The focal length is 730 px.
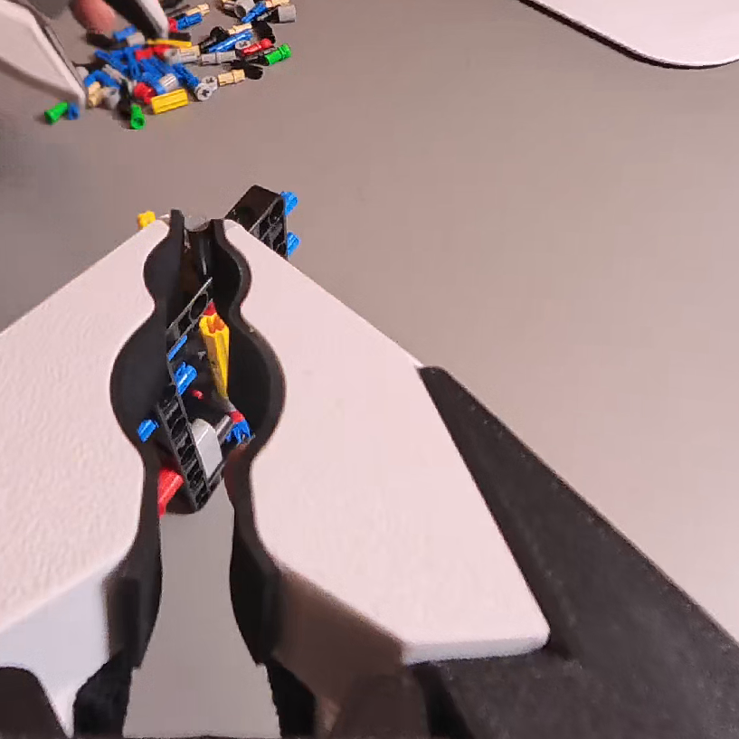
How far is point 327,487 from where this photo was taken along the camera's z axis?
0.264 ft

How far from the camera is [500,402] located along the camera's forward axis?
0.800 feet

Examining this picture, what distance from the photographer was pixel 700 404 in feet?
0.812

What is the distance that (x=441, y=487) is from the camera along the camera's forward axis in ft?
0.274
